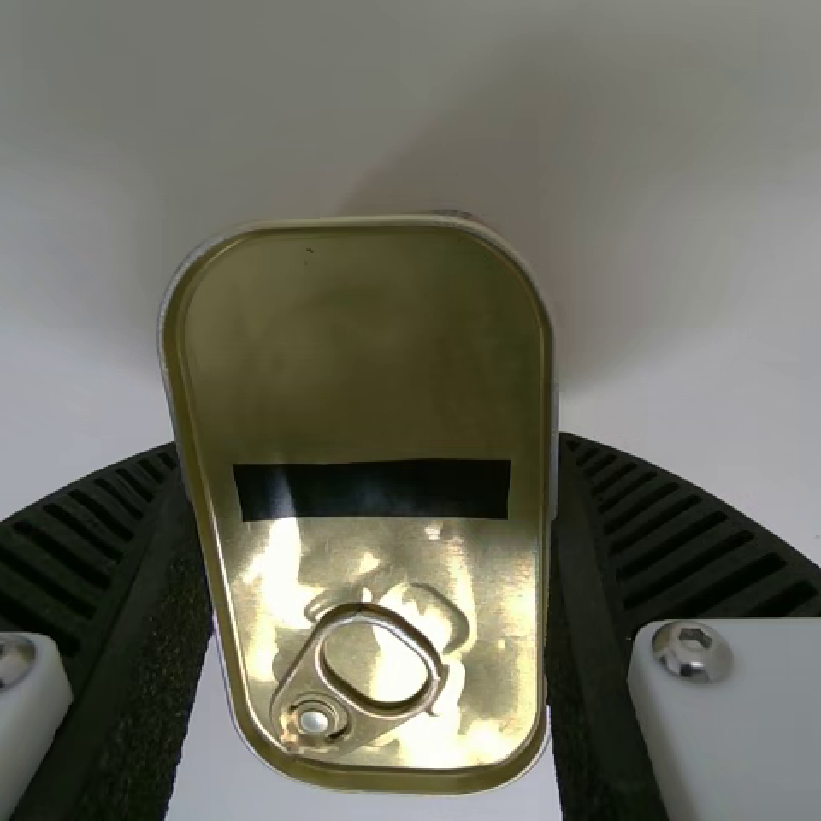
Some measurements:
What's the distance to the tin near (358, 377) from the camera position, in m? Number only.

0.094

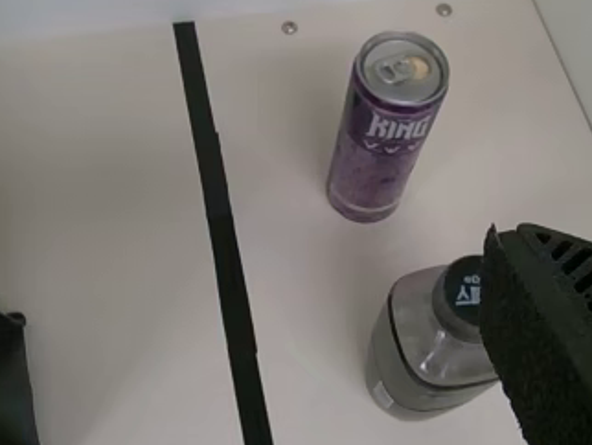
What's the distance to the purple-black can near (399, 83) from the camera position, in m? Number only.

0.413

